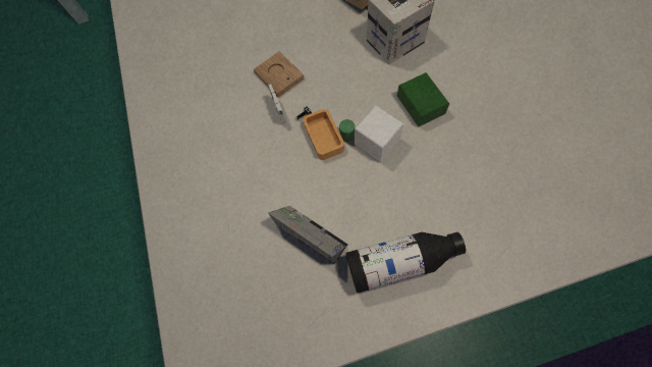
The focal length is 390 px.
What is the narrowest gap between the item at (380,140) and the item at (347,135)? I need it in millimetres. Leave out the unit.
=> 7
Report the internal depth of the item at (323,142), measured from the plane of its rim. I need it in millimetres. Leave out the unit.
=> 15
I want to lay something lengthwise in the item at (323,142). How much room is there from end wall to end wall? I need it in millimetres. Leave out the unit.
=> 65
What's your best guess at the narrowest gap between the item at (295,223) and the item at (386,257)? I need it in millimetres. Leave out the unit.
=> 8
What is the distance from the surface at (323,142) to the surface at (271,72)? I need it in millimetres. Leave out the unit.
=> 162
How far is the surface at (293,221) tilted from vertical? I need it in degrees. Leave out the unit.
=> 32
